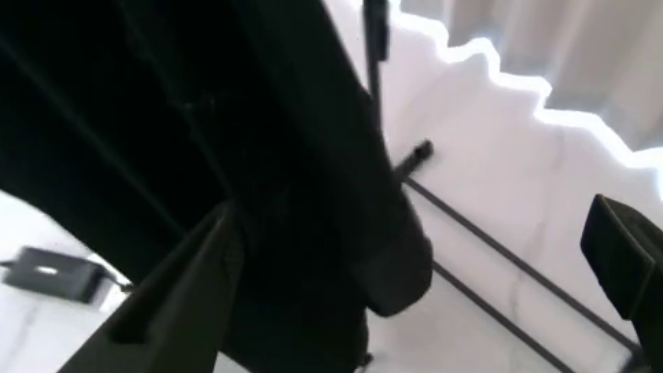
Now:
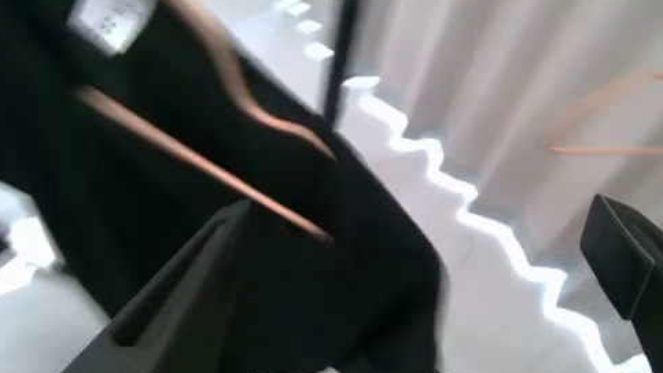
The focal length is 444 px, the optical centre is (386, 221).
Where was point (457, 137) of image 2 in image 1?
[514, 29]
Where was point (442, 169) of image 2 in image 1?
[503, 69]
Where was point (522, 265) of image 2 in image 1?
[623, 153]
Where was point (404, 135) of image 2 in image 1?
[449, 43]
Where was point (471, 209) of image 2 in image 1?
[548, 105]
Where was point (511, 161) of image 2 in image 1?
[586, 35]
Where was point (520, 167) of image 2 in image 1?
[600, 40]
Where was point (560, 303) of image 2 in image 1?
out of view
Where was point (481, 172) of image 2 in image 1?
[551, 61]
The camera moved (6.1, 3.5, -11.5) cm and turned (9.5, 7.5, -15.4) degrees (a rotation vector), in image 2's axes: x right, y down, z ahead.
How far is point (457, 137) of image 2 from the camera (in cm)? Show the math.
Match in image 1: (514, 29)
Lens distortion: small
Without the rotation = (514, 29) rotated by (-9.5, -7.5, 15.4) degrees = (482, 145)
Parallax in x = 482 - 457 = 25 px
Pixels from centre = 482 - 386 = 96 px
Depth = (focal length · move right - pixels from centre · move ahead) / parallax = (444 · 6.1 - 96 · (-11.5)) / 25 = (2708.4 - (-1104)) / 25 = 3812.4 / 25 = 152.5 cm
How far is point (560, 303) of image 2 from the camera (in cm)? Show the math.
Match in image 1: out of view, so can't triangulate
Depth by eye ≈ 135.3 cm
